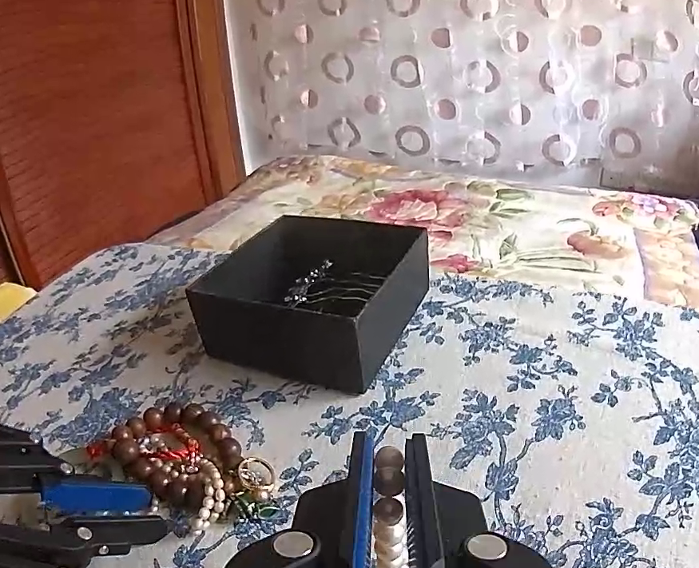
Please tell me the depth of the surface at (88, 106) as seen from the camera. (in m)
I'd say 1.02m.
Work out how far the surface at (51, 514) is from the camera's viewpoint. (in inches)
It's 9in away.
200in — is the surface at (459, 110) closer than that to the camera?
Yes.
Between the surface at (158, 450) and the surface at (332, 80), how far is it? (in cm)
They're about 216cm apart.
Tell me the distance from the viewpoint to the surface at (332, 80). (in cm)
Depth: 215cm.
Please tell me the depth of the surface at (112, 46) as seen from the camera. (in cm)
Approximately 104cm.
